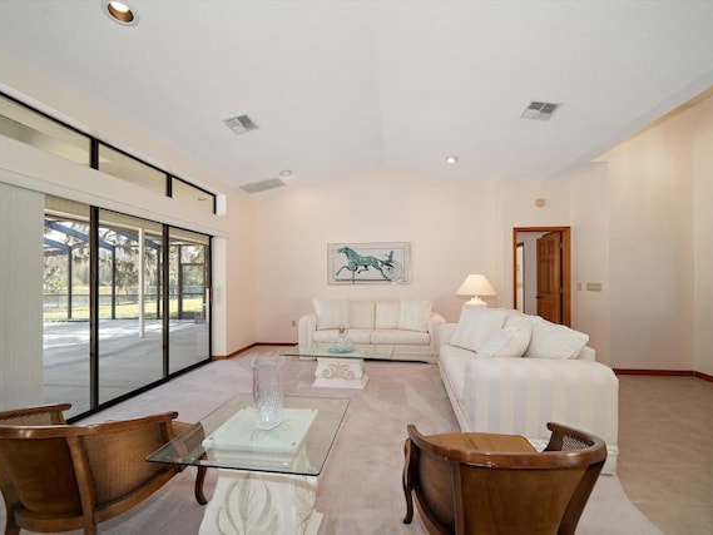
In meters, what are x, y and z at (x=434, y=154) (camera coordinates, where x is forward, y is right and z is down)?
(4.74, 1.13, -1.62)

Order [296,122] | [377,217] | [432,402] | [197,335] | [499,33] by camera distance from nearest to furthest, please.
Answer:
[499,33]
[432,402]
[296,122]
[197,335]
[377,217]

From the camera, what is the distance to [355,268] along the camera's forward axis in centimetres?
581

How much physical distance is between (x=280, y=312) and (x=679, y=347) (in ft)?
19.0

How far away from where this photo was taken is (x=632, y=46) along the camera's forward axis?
2.17m

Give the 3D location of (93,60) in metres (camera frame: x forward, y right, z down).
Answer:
(2.47, -1.88, -1.49)

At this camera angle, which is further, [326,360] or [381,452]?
[326,360]

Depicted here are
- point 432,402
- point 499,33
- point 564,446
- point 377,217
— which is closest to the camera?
point 564,446

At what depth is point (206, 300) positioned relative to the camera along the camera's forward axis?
4963mm

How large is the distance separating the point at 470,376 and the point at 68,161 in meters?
3.48

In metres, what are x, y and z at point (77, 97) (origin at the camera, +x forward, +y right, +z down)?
(2.79, -2.26, -1.38)

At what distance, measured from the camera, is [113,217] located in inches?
132

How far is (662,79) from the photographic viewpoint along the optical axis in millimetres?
2438

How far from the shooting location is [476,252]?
550cm

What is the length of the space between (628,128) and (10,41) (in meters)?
5.00

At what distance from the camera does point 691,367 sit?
13.2 ft

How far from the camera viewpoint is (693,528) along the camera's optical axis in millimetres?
1571

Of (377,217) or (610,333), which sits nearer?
(610,333)

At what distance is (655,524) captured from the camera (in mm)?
1593

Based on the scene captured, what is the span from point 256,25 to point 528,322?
9.64 feet

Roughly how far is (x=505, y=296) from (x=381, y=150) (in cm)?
293

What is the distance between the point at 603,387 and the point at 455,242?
12.4 ft
